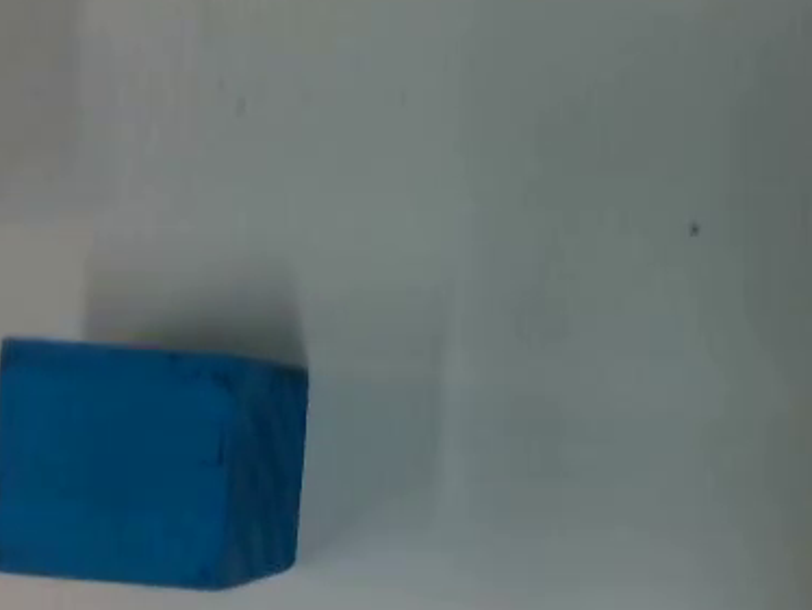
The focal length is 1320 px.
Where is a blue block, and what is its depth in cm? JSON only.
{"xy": [142, 465], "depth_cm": 26.6}
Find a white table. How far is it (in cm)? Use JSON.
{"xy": [797, 298], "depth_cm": 30.3}
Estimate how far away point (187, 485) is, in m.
0.27
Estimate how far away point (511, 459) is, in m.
0.31
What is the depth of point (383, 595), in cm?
30.9
